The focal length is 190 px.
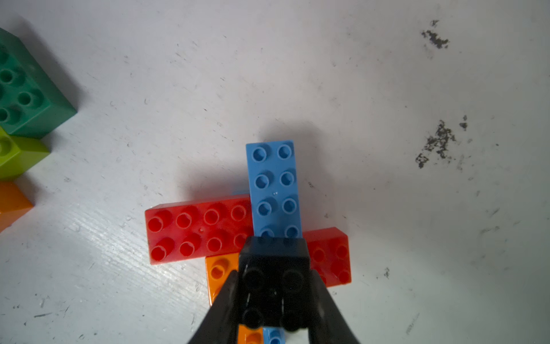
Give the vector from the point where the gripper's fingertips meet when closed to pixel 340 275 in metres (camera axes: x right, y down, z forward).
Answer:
(0.045, 0.016, 0.036)

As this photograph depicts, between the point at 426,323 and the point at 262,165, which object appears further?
the point at 426,323

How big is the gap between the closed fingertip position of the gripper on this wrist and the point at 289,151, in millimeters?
66

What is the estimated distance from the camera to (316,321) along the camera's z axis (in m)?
0.07

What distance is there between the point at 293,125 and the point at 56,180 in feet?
0.60

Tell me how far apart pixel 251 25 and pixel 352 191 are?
0.515 ft

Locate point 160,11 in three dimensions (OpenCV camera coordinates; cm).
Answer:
(-8.7, -11.5, 15.0)

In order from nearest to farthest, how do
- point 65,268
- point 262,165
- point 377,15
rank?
point 262,165 → point 65,268 → point 377,15

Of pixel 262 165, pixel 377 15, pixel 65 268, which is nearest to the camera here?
pixel 262 165

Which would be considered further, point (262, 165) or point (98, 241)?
point (98, 241)

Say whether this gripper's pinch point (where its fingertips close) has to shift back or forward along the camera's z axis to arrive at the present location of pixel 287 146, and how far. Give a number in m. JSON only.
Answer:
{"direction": "forward", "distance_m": 0.021}

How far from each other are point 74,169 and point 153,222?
0.09 meters

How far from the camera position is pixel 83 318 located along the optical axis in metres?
0.15

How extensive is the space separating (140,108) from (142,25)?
0.194 ft

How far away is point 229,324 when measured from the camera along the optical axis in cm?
7.1

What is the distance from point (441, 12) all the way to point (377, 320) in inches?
10.85

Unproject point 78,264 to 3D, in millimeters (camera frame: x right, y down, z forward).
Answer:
(-147, 66, 145)

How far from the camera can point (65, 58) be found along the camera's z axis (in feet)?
0.46

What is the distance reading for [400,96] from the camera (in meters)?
0.18

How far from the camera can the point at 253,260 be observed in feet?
0.28

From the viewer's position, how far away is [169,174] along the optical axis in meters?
0.15

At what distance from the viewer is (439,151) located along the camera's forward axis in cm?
18.3

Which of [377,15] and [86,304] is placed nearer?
[86,304]

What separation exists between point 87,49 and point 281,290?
0.20m

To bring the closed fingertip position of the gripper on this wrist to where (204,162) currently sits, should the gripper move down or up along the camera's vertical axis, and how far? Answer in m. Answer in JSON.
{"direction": "up", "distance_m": 0.056}

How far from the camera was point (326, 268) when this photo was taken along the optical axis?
0.427 ft

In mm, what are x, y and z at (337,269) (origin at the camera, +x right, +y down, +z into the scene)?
(44, 63, 131)
